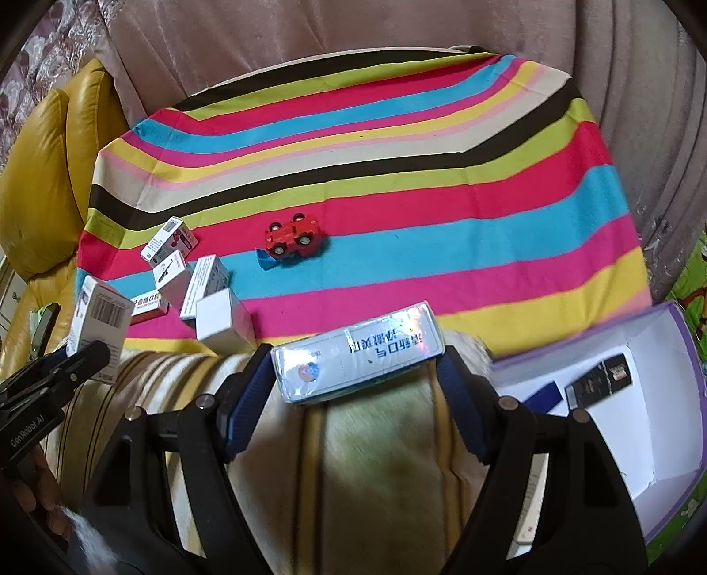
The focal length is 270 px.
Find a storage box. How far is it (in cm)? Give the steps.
Position in the image: (337, 362)
Opposite edges: (349, 326), (368, 385)
Span in the image = √((368 - 349)² + (385 - 326)²) = 62 px
Real span ≈ 2.4 cm
Distance = focal length · real span / span in the image = 270 · 2.4 / 62 = 10.5 cm
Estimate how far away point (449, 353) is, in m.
0.099
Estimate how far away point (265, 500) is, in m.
0.082
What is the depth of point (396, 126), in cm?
43.3
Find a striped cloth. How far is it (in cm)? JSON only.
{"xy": [460, 182], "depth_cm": 30.9}
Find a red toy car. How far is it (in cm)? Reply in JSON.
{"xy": [300, 236], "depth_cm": 23.9}
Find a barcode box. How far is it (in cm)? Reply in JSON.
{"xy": [172, 236], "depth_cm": 27.2}
